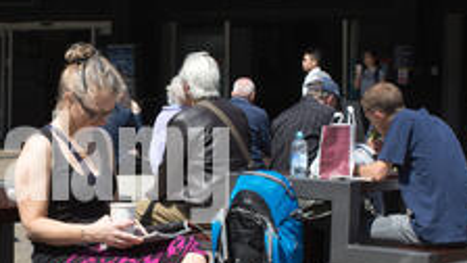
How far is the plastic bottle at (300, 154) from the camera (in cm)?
758.6
